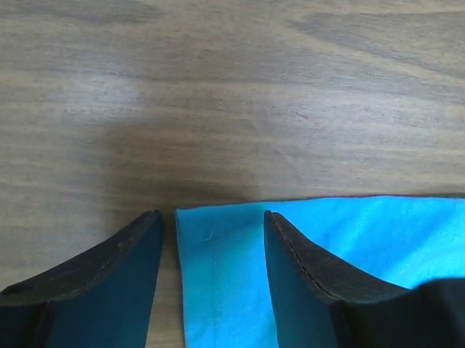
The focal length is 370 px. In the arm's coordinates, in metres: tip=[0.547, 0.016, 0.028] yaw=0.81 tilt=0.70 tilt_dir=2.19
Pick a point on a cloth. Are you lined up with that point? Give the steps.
Cloth: at (409, 242)
Spot straight below the gripper: (211, 213)
Gap right in the picture ≈ 0.094 m
Gap up in the picture ≈ -0.020 m
Picture right, in the arm's axes = (cos(yaw), sin(yaw)) = (cos(0.81), sin(0.81)) = (0.689, 0.724)
Picture up, in the arm's axes = (-sin(yaw), cos(yaw)) = (-0.724, 0.689)
Move = gap right · picture right + gap up · picture up = 0.094 · (0.689, 0.724) + (-0.020) · (-0.724, 0.689) = (0.079, 0.054) m
New position = tip + move = (0.547, 0.016) + (0.079, 0.054) = (0.626, 0.070) m
Length of the move = √(0.079² + 0.054²) = 0.096 m
Lined up (within 0.02 m)? 0.096 ≥ 0.02, so no
